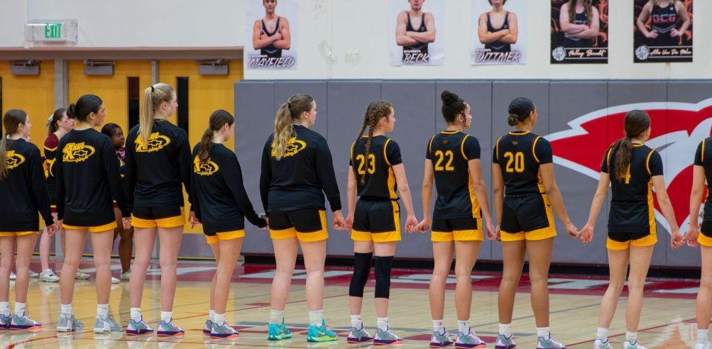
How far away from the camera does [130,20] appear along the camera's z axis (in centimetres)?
3139

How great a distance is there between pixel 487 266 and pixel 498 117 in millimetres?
2031

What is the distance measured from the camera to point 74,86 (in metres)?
33.1

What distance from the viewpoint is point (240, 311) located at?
21384 mm

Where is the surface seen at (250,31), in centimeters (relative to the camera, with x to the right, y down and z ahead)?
(-144, -195, 3032)

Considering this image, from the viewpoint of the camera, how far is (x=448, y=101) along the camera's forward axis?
1683 centimetres

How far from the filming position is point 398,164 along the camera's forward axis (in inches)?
669

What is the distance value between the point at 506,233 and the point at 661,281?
10284 mm

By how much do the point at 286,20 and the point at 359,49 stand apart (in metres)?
1.19

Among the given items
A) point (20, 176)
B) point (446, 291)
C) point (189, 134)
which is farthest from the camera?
point (189, 134)

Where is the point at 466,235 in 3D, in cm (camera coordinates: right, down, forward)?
(83, 46, 1667)

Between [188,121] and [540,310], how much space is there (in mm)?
16420

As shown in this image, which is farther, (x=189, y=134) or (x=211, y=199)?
(x=189, y=134)

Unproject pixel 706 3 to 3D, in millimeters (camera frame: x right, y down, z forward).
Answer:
(4168, -2037, 26418)

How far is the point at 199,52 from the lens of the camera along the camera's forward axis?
3162cm

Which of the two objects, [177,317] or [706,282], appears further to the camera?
[177,317]

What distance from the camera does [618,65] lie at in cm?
2729

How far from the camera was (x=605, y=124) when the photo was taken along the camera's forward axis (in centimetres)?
2722

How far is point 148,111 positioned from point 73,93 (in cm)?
1528

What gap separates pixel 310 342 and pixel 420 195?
11.6 m

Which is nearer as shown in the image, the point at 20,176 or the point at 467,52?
the point at 20,176

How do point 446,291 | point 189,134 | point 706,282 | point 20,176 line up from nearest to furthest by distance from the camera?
point 706,282 → point 20,176 → point 446,291 → point 189,134

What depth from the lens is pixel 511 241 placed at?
54.2ft
